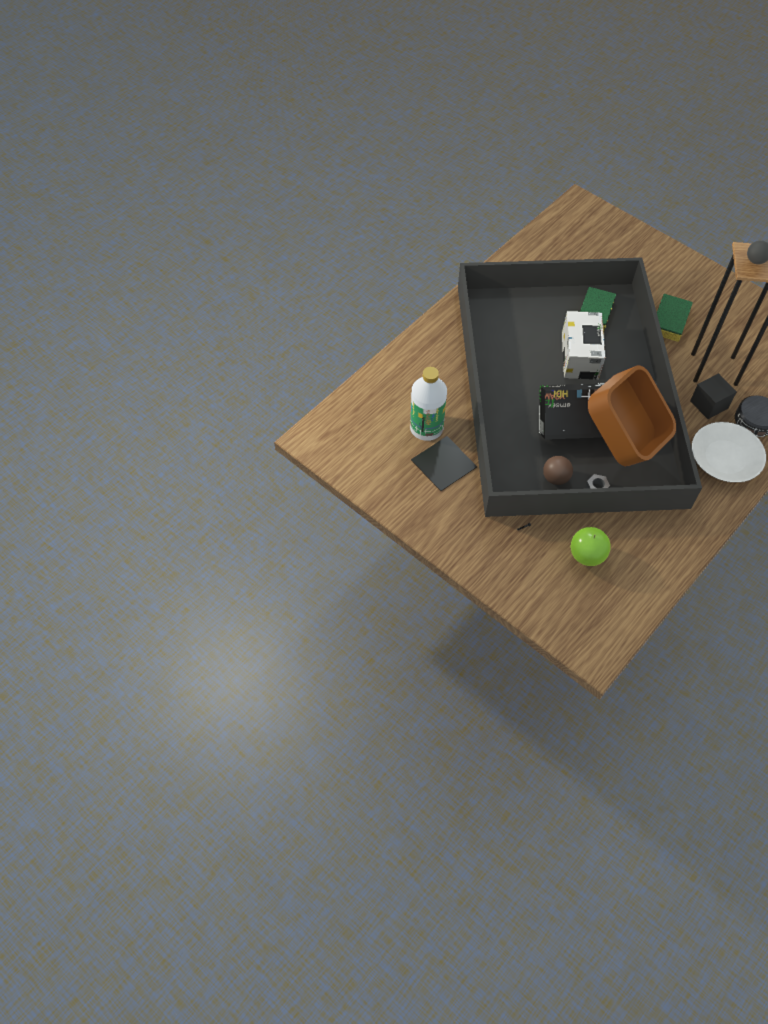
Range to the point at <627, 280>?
7.1 ft
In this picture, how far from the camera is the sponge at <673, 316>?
6.9 ft
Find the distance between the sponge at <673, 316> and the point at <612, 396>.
1.2 ft
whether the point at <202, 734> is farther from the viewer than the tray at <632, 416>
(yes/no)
Yes
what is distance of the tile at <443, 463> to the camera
6.3 ft
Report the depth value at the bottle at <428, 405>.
6.1 ft
